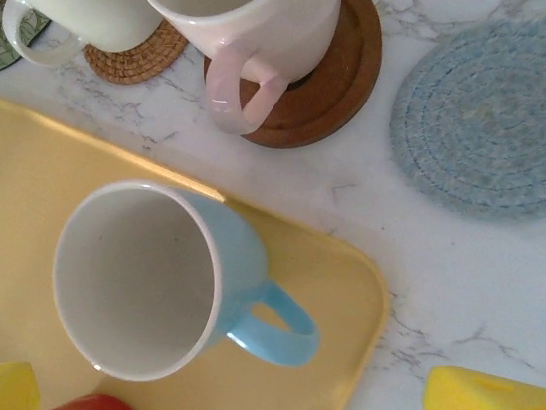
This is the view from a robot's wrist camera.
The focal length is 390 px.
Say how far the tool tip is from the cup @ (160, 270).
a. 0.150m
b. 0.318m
a. 0.150m
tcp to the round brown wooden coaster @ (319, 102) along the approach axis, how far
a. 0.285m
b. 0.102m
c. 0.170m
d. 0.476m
c. 0.170m
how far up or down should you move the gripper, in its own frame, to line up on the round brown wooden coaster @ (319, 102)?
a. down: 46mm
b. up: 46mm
b. up: 46mm
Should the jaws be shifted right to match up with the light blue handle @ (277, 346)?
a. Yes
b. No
a. Yes
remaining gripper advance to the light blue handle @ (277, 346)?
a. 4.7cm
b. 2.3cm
a. 4.7cm
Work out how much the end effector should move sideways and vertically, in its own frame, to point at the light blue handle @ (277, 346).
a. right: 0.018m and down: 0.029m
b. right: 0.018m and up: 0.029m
a. right: 0.018m and down: 0.029m
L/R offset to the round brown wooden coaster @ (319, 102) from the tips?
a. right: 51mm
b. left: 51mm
a. right: 51mm
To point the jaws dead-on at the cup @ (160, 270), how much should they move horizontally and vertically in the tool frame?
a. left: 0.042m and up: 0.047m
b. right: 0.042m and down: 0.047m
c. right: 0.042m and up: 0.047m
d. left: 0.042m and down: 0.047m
d. left: 0.042m and down: 0.047m
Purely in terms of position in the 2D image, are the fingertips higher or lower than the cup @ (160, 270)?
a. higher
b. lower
b. lower
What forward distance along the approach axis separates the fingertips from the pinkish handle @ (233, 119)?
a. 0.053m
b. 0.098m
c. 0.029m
b. 0.098m
